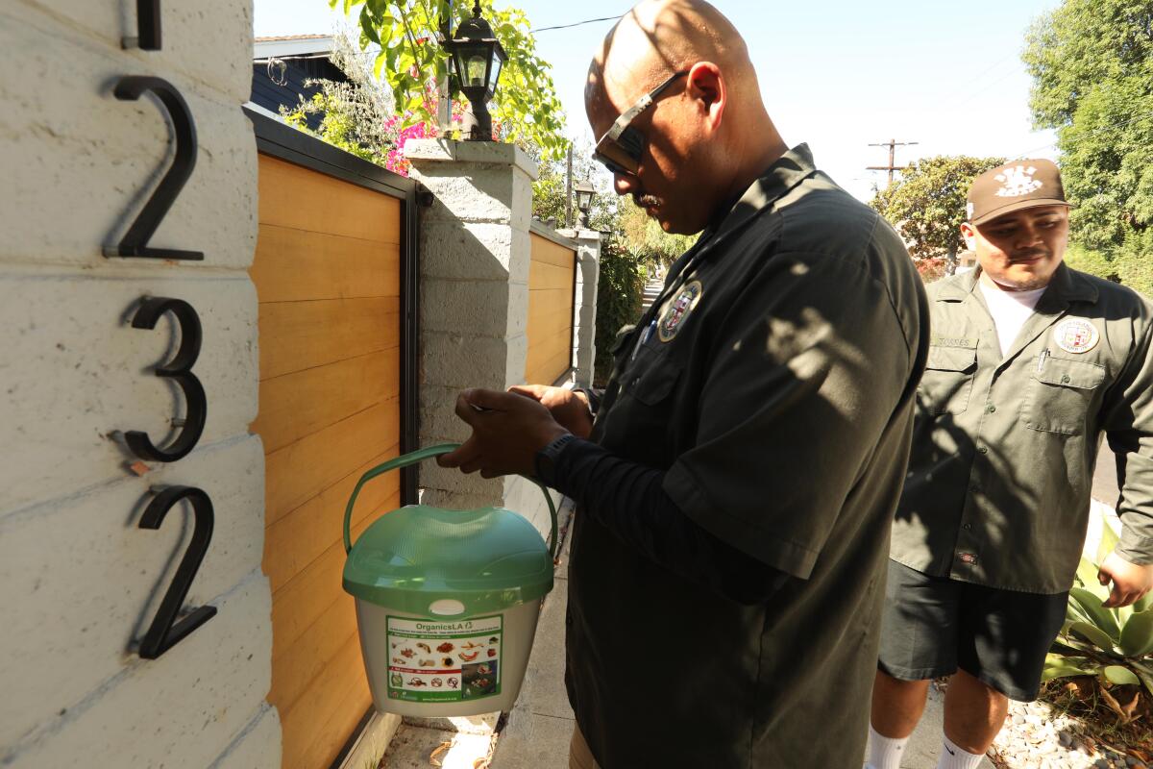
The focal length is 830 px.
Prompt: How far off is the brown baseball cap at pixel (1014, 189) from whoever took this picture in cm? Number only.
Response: 152.7

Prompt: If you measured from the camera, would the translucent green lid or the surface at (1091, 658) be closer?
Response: translucent green lid

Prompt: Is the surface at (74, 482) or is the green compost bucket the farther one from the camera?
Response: green compost bucket

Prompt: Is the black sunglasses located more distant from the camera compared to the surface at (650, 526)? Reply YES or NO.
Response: YES

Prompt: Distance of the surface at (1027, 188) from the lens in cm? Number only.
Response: 151.5

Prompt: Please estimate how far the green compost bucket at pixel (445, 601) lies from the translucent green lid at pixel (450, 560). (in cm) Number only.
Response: 4.9

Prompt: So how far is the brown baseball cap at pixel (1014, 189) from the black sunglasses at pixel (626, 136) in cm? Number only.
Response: 94.4

